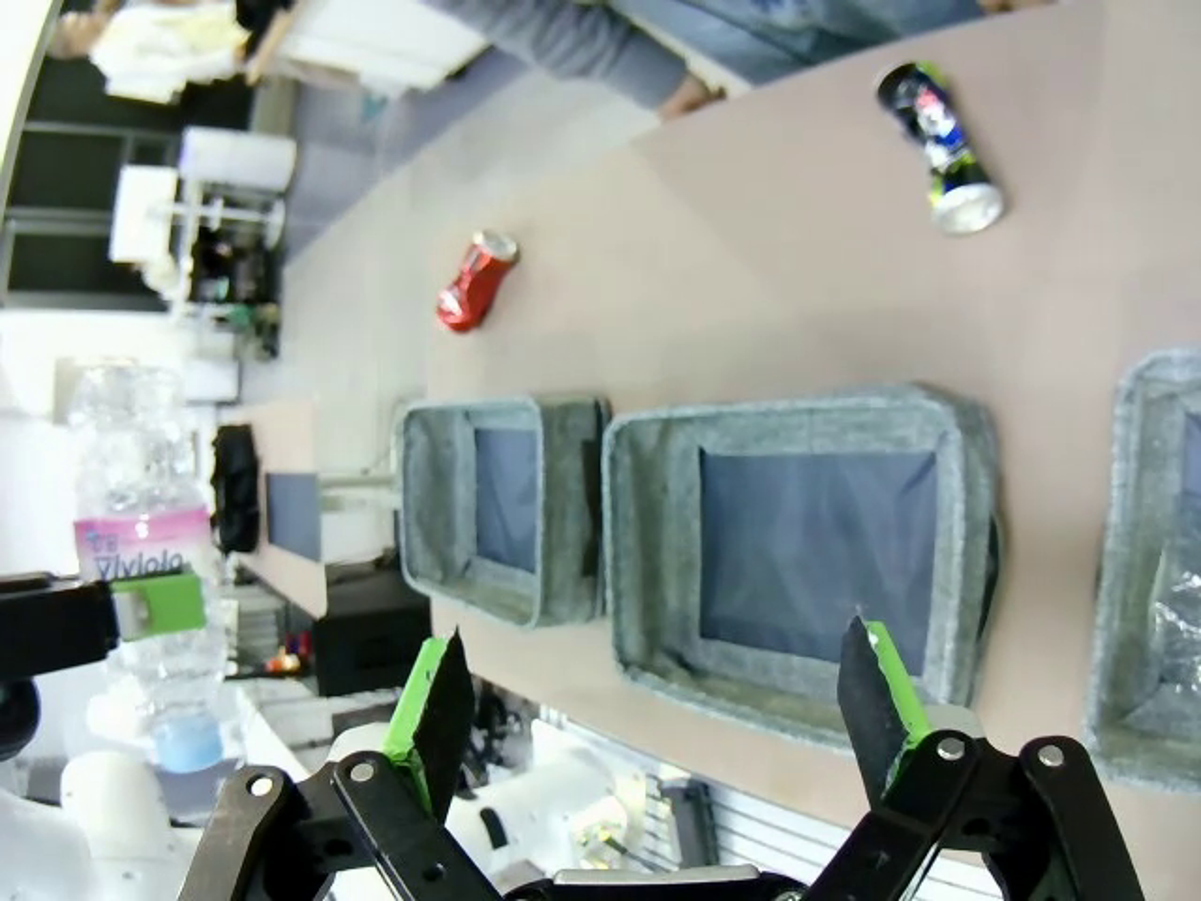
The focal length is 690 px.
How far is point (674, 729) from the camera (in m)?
0.61
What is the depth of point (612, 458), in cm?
54.5
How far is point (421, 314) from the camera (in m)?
2.95
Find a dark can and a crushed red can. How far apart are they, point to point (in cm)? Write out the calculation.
Dark can: pixel (965, 201), depth: about 35.3 cm
Crushed red can: pixel (464, 301), depth: about 78.1 cm
Gap in the image plane: about 37.8 cm
Depth gap = 78.1 - 35.3 = 42.8 cm
Total distance = sqrt(gap in the image plane^2 + depth gap^2) = sqrt(37.8^2 + 42.8^2) = 57.1 cm
